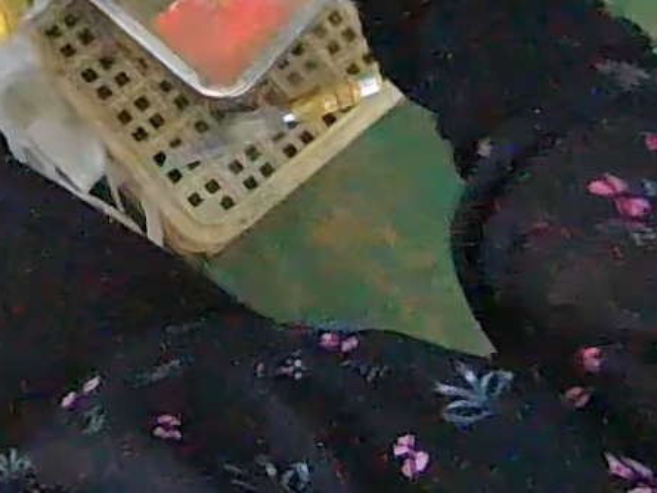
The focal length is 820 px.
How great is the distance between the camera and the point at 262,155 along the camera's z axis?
2.379 feet

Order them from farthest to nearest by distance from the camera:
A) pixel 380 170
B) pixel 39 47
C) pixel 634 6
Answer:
1. pixel 634 6
2. pixel 380 170
3. pixel 39 47

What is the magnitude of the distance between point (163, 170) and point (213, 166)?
0.144 ft

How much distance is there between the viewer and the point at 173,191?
711 millimetres

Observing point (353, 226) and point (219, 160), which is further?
point (353, 226)

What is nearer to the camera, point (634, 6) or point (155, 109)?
point (155, 109)

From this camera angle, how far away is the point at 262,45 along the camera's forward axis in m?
0.649

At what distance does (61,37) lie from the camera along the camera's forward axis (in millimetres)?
694

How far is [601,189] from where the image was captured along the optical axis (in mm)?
324

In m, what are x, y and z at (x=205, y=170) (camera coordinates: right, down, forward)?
(-0.108, -0.067, 0.717)

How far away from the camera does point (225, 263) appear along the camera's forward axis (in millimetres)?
915

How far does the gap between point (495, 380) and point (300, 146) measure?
512 millimetres

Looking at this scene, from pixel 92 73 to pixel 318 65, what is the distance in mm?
198

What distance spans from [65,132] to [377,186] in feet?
1.092

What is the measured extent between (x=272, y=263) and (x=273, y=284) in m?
0.023

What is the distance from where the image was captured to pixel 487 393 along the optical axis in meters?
0.244

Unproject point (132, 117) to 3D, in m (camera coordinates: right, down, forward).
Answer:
(-0.171, -0.113, 0.707)

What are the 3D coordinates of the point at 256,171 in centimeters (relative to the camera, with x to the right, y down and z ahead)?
(-6.4, -6.6, 72.5)

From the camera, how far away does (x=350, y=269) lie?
2.967 ft

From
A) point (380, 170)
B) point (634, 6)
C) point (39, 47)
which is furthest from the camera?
point (634, 6)

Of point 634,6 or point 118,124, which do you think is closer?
point 118,124

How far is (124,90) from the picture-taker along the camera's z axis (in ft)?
2.311

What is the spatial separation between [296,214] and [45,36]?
0.332 meters
